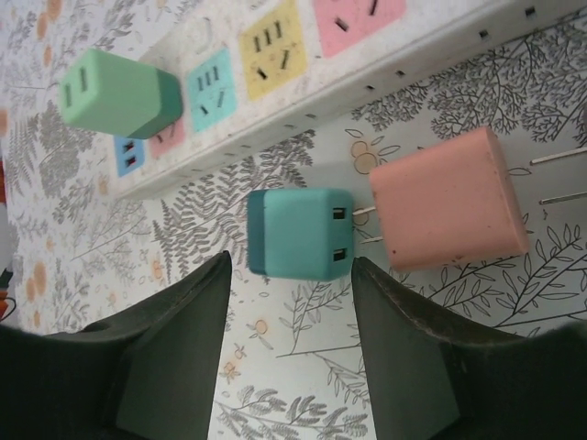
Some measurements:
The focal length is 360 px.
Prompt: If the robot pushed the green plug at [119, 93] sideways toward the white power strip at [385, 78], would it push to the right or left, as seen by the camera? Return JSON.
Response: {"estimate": "right"}

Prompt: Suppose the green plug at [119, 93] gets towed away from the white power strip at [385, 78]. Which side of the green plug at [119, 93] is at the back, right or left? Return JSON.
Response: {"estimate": "right"}

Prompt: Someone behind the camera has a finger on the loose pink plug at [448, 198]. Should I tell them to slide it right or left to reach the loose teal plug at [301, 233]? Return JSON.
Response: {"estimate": "left"}

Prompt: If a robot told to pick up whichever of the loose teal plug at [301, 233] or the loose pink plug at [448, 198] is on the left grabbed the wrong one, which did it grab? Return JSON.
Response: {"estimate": "the loose pink plug"}

